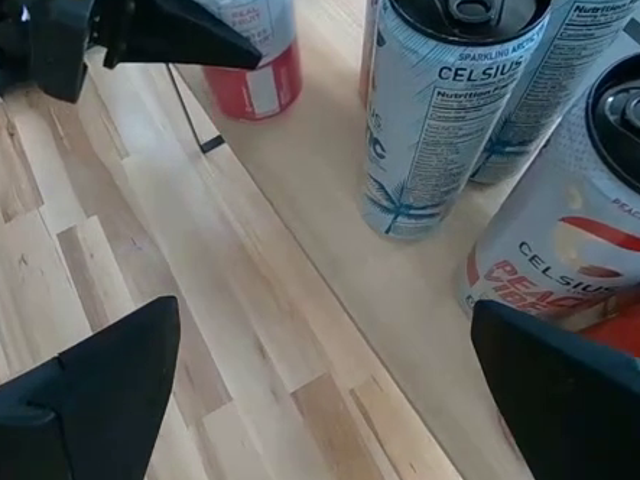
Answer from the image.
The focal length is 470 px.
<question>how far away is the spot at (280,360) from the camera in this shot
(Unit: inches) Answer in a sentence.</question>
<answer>The depth is 16.0 inches.</answer>
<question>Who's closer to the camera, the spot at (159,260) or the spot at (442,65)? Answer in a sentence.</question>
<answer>That's the spot at (442,65).</answer>
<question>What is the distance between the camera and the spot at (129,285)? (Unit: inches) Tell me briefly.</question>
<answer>17.1 inches.</answer>
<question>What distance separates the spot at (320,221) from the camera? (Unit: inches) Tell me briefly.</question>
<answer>Somewhere near 11.6 inches.</answer>
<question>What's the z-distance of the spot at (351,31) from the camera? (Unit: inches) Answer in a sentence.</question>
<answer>The spot at (351,31) sits about 14.1 inches away.</answer>
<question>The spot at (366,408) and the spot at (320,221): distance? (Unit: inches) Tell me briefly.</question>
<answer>Straight line: 7.2 inches.</answer>
